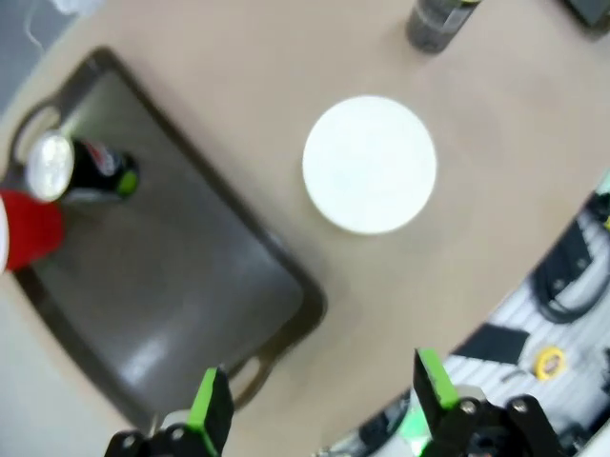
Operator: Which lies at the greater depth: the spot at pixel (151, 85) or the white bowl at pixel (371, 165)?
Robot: It would be the spot at pixel (151, 85).
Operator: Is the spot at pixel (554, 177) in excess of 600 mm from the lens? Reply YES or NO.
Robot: NO
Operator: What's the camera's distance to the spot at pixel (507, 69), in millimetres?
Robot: Roughly 315 mm from the viewpoint.
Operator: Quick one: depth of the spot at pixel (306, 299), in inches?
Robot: The depth is 13.2 in.
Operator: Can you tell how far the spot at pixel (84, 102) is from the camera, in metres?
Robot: 0.327 m from the camera.
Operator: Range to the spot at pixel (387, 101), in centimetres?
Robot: Looks like 27.5 cm.
